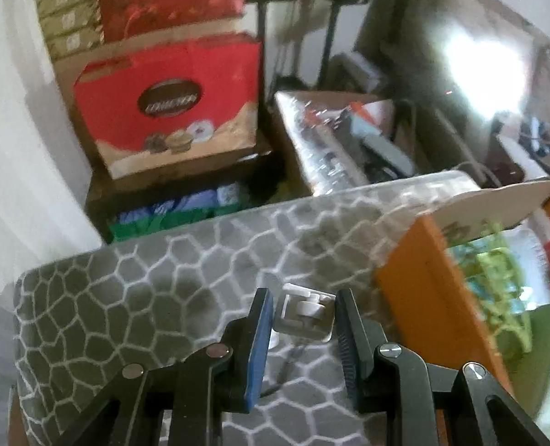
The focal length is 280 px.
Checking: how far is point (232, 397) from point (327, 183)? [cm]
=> 47.4
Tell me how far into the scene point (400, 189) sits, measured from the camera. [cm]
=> 30.7
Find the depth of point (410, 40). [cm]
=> 70.2
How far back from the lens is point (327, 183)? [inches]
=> 20.2
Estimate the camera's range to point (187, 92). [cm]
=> 44.1
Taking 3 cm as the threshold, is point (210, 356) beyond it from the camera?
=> yep
